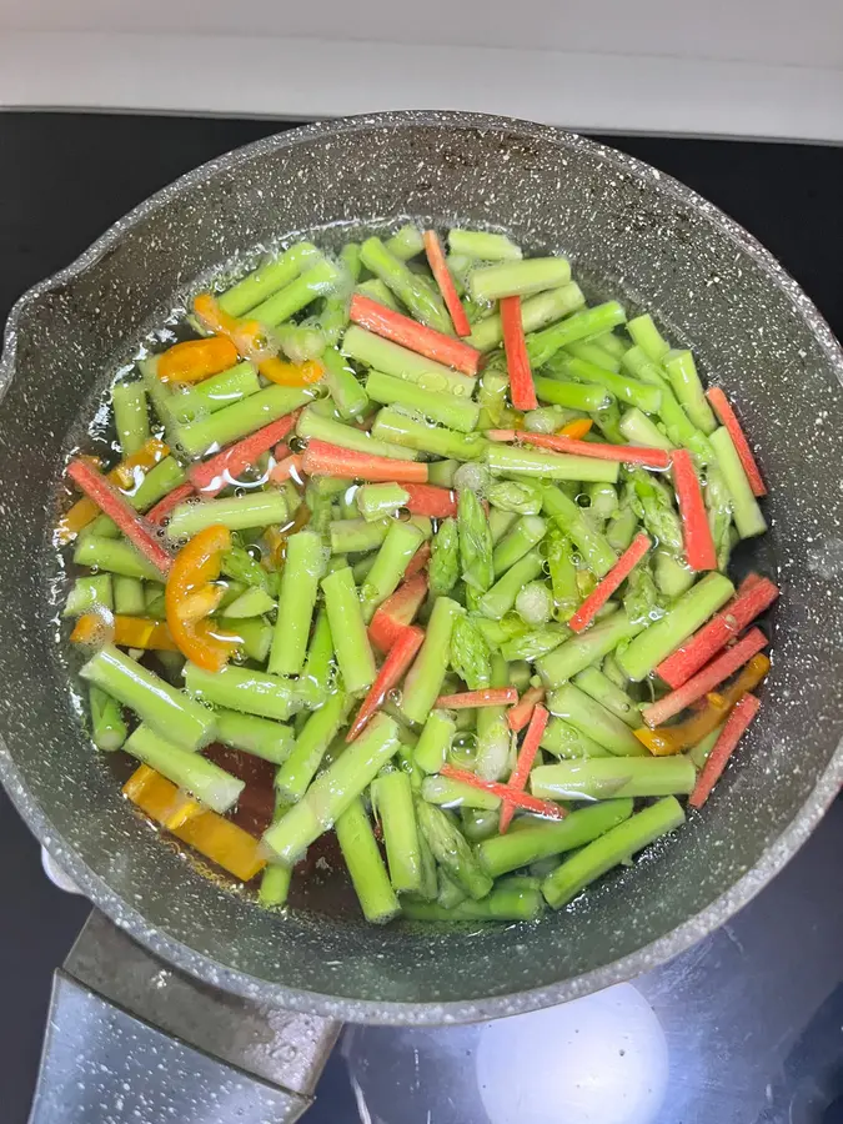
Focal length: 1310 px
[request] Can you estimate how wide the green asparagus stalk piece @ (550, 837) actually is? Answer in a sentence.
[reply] The breadth of the green asparagus stalk piece @ (550, 837) is about 1.0 cm.
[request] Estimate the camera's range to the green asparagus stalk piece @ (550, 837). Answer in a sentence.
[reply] The depth at the green asparagus stalk piece @ (550, 837) is 41.7 cm.
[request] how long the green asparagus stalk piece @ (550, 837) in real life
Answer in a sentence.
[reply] The physical length of the green asparagus stalk piece @ (550, 837) comes to roughly 5.1 cm.
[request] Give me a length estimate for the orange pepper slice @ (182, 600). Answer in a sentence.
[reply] Measured along its longest side, the orange pepper slice @ (182, 600) is about 4.4 cm.
